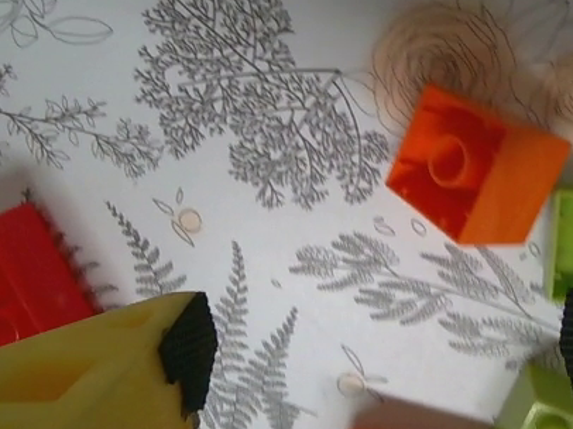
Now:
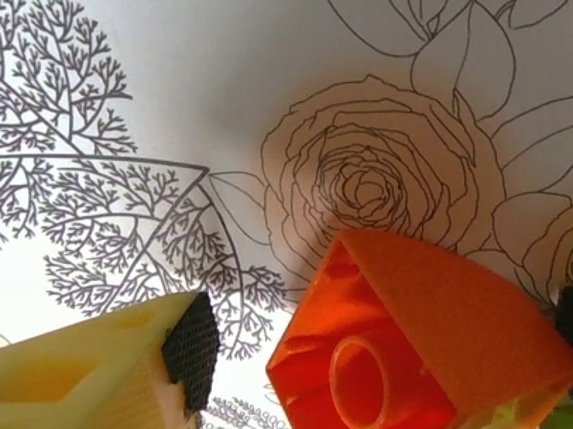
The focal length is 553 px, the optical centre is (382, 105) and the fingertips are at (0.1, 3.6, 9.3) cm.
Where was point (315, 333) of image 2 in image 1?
[414, 156]
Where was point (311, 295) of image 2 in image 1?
[411, 131]
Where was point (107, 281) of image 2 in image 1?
[271, 158]
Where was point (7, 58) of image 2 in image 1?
[218, 16]
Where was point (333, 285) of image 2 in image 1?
[428, 118]
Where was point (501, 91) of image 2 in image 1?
[507, 4]
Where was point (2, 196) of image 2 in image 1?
[204, 107]
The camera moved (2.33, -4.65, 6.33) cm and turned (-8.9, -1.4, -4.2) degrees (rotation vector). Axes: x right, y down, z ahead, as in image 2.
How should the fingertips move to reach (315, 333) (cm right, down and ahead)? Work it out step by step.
Match in image 1: (414, 156)
Lens distortion: small
Without the rotation = (414, 156) rotated by (8.9, 1.4, 4.2) degrees = (427, 73)
Shift in y = 73 − 333 = -260 px
Pixels from centre = 73 − 105 = -32 px
Depth = (focal length × move down − pixels from centre × move ahead) / shift = (553 × (-4.65) − (-32) × 6.33) / (-260) = (-2571.45 − (-202.56)) / (-260) = -2368.89 / (-260) = 9.1 cm
Right of the camera = (x − centre x) × depth / focal length = (315 − 382) × 9.1 / 553 = -1.1 cm
Down from the camera = (y − centre y) × depth / focal length = (333 − 105) × 9.1 / 553 = 3.8 cm
From the fingertips = (right, down, depth) − fingertips = (-1.1, 3.8, 9.1) − (0.1, 3.6, 9.3) = (-1.2, 0.2, -0.2) cm
Between the fingers? yes
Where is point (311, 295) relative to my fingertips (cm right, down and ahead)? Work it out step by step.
Match in image 1: (411, 131)
Lens distortion: small
Without the rotation = (411, 131) rotated by (8.9, 1.4, 4.2) degrees = (426, 47)
Shift in y = 47 − 295 = -248 px
Pixels from centre = 47 − 105 = -58 px
Depth = (focal length × move down − pixels from centre × move ahead) / shift = (553 × (-4.65) − (-58) × 6.33) / (-248) = (-2571.45 − (-367.14)) / (-248) = -2204.31 / (-248) = 8.9 cm
Right of the camera = (x − centre x) × depth / focal length = (311 − 382) × 8.9 / 553 = -1.1 cm
Down from the camera = (y − centre y) × depth / focal length = (295 − 105) × 8.9 / 553 = 3.1 cm
From the fingertips = (right, down, depth) − fingertips = (-1.1, 3.1, 8.9) − (0.1, 3.6, 9.3) = (-1.2, -0.5, -0.4) cm
Between the fingers? yes
